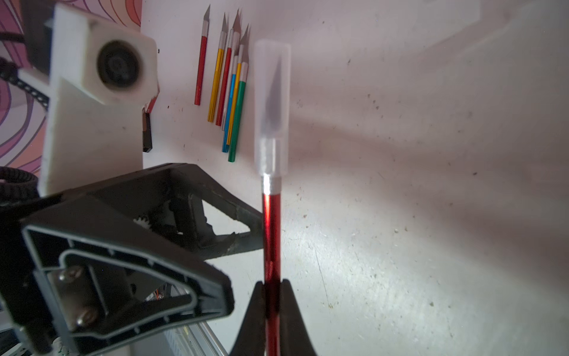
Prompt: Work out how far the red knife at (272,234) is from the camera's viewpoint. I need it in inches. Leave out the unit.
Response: 3.1

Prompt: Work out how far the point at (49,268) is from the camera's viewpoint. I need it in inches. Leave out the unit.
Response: 3.4

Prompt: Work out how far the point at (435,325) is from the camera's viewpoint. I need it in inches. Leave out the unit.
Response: 5.1

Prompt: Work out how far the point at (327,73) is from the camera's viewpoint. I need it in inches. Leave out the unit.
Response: 7.0

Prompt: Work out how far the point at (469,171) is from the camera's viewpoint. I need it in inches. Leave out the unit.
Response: 4.7

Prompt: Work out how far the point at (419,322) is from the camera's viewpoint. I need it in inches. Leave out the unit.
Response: 5.3

